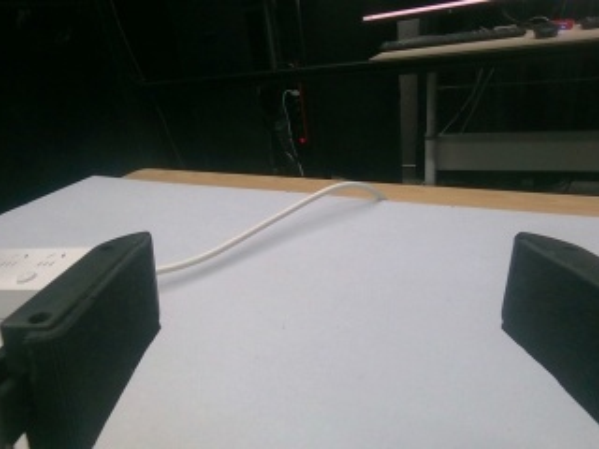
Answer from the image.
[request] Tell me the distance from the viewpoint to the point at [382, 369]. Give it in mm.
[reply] It's 240mm away.
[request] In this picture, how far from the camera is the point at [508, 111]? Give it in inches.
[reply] It's 79.6in away.
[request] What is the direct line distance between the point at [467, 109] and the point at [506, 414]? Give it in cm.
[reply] My estimate is 216.9cm.
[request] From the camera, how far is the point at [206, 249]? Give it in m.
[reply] I'd say 0.407m.
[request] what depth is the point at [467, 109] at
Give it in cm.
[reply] Around 211.9cm.
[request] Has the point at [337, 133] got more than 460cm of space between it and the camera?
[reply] No
